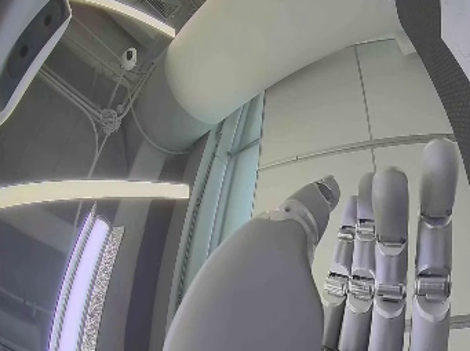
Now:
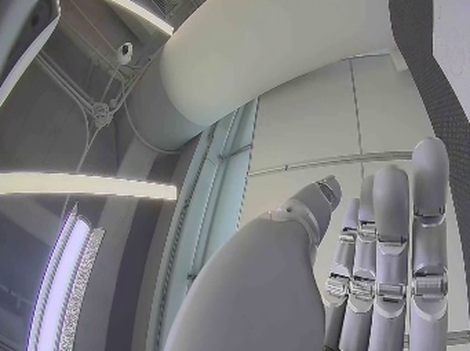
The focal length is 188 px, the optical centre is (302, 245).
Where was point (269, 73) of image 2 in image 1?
[275, 66]
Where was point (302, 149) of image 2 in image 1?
[312, 139]
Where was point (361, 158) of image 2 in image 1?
[372, 145]
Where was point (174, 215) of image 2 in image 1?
[187, 214]
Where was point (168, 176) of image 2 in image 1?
[179, 176]
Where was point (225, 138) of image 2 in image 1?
[233, 134]
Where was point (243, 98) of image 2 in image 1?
[249, 93]
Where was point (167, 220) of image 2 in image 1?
[180, 219]
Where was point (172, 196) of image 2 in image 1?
[185, 194]
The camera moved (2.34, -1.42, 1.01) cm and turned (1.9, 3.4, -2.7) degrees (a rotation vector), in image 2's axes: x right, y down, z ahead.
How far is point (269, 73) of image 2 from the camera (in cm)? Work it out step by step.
In image 1: (275, 66)
Lens distortion: too large to triangulate
Depth ≈ 101.7 cm
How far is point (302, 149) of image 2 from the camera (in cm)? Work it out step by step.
In image 1: (312, 139)
Lens distortion: too large to triangulate
Depth ≈ 135.1 cm
